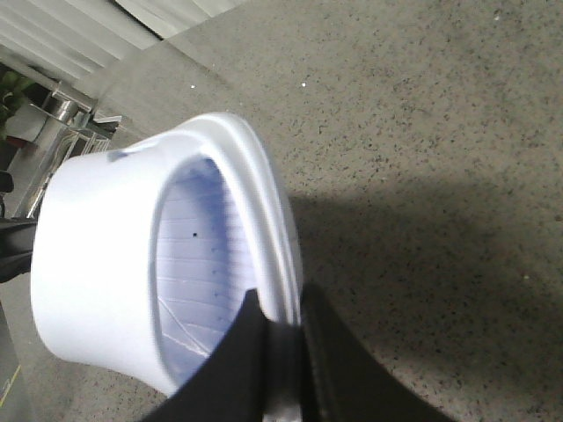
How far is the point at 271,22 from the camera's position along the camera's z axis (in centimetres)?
54.5

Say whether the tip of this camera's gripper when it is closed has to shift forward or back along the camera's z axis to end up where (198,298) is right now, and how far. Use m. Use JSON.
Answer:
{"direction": "forward", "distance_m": 0.030}

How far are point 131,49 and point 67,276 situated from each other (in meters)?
1.004

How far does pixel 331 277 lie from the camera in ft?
0.958

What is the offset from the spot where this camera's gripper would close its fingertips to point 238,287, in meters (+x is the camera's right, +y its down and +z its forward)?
(-0.016, -0.004, 0.023)

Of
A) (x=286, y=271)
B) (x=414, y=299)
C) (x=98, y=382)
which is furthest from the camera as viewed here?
(x=98, y=382)

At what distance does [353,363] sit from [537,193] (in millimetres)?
188

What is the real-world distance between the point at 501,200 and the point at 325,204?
0.420 ft

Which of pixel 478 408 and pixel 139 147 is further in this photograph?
pixel 478 408

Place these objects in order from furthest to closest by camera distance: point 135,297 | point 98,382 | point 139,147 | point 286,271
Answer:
1. point 98,382
2. point 139,147
3. point 135,297
4. point 286,271

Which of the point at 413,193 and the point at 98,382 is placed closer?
the point at 413,193

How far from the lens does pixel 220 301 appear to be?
0.470 ft

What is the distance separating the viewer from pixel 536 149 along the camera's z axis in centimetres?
23.0

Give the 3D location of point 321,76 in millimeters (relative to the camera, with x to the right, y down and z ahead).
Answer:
(35, -118, 408)

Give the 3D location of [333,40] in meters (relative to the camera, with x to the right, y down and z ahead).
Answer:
(0.048, -0.157, 0.420)

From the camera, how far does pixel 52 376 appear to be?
1.794 ft

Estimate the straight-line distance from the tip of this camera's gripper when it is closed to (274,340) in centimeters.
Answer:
2.7

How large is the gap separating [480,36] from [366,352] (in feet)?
0.913

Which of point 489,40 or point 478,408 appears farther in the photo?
point 489,40

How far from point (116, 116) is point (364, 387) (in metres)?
0.923

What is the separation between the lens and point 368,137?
0.326 meters

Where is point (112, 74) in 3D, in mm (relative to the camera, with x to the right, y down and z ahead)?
(-437, -324, 1100)

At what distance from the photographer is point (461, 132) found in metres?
0.269

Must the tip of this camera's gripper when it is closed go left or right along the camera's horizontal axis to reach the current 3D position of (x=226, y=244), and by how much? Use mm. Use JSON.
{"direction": "left", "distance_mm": 20}

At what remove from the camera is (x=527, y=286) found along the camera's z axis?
205 mm

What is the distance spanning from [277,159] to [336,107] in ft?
0.239

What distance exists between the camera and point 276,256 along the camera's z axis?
0.097 meters
